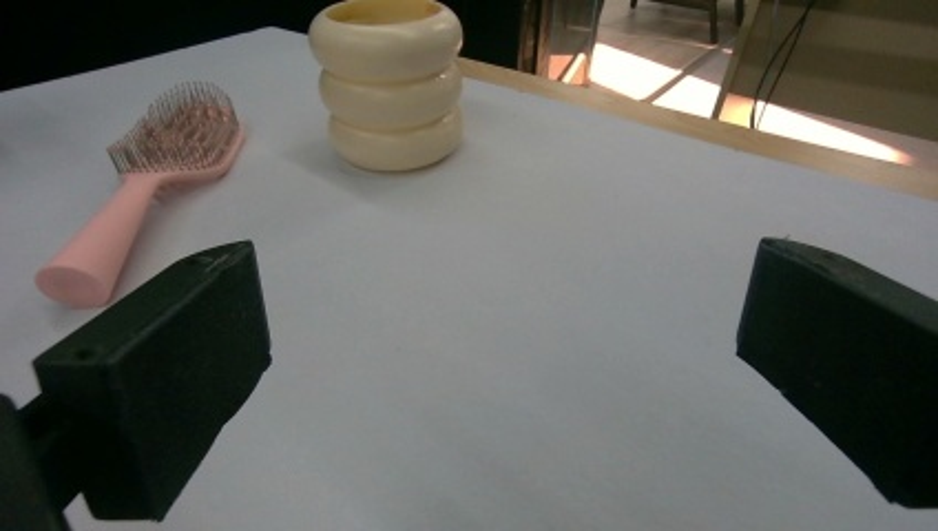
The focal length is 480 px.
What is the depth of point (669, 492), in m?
0.176
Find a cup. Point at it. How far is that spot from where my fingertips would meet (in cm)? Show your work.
Where the fingertips would meet: pixel (506, 293), depth ≈ 11.2 cm
Cup: pixel (386, 82), depth ≈ 30.8 cm
Ahead = object depth − fingertip depth = 30.8 − 11.2 = 19.6 cm
Right of the fingertips ≈ -6.2 cm
Down from the fingertips ≈ -12.4 cm
Distance = √(ahead² + right² + down²) = √(19.6² + (-6.2)² + (-12.4)²) = 24.0 cm
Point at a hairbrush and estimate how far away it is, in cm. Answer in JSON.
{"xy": [144, 186], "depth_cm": 29.9}
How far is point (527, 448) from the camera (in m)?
0.190
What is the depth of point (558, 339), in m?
0.232
